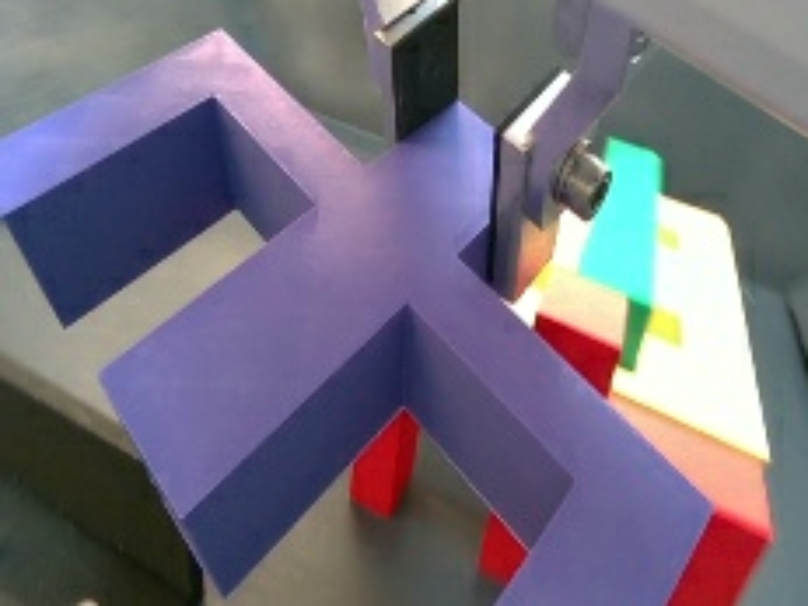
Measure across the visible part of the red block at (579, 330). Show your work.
Physical span ≈ 2.8 cm
Edge pixels: (537, 316), (620, 344)
Span in pixels = √((620 − 537)² + (344 − 316)²) = 88 px
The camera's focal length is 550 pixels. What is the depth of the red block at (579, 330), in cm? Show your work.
Depth = focal length × physical span / span in pixels = 550 × 2.8 / 88 = 17.5 cm
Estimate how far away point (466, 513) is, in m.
0.259
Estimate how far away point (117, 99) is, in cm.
14.3
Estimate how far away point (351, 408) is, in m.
0.119
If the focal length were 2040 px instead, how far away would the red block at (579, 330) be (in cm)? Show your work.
Depth = focal length × physical span / span in pixels = 2040 × 2.8 / 88 = 64.9 cm
